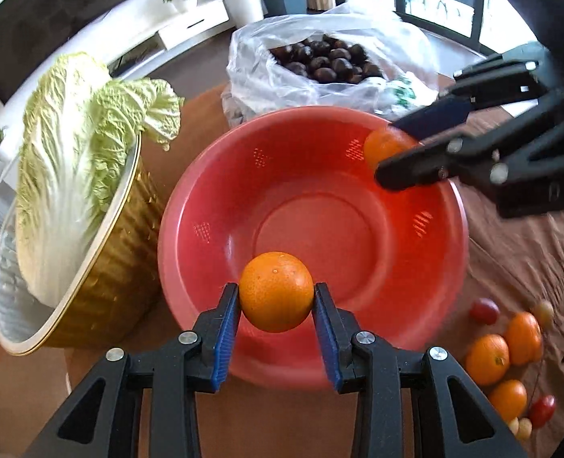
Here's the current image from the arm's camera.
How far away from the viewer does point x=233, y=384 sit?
Approximately 15.1 cm.
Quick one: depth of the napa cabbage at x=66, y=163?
Approximately 10.9 cm.
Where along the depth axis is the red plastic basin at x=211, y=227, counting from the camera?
Approximately 18.0 cm.
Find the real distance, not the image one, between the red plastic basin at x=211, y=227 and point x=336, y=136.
Approximately 12.1 cm.
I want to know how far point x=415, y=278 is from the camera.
Approximately 13.7 cm.
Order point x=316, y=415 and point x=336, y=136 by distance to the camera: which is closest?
Point x=316, y=415.
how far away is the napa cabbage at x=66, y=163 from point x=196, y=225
Approximately 10.4 cm.
